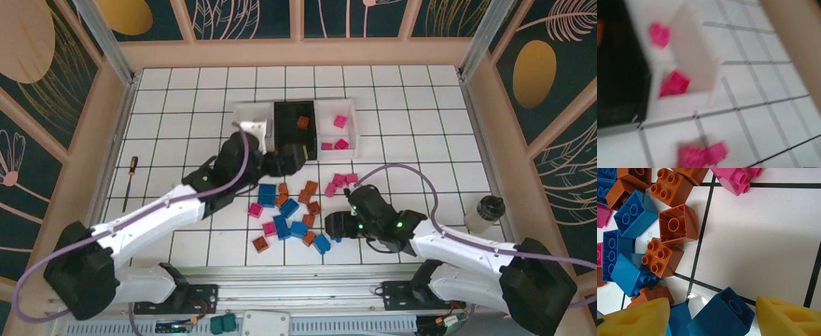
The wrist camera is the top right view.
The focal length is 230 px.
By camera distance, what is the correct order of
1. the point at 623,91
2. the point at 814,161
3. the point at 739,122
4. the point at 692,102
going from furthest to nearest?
the point at 814,161
the point at 739,122
the point at 692,102
the point at 623,91

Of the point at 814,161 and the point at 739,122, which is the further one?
the point at 814,161

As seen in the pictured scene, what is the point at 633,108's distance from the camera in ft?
0.85

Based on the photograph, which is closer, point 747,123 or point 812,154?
point 747,123

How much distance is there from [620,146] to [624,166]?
0.95 inches

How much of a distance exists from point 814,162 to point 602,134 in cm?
44.1

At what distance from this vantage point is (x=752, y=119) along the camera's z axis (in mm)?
454

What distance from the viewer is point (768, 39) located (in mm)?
663

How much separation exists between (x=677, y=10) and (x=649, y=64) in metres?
0.16

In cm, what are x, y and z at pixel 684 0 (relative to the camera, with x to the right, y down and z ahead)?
(-4.0, -13.2, 37.1)

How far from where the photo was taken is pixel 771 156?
438mm

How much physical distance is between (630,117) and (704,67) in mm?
143

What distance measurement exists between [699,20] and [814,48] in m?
0.46

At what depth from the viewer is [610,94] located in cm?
29.2

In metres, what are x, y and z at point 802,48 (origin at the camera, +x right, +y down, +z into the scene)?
(0.269, -0.105, 0.725)

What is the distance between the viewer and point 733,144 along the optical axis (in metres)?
0.39

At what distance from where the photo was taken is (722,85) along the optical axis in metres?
0.45

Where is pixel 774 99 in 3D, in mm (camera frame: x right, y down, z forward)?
(142, 34, 534)

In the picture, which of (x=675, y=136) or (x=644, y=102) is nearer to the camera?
(x=644, y=102)

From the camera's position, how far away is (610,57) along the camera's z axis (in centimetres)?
31.1

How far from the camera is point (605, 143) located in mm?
262

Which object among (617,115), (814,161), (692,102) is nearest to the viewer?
(617,115)

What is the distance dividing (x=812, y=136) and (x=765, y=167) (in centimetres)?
19.9
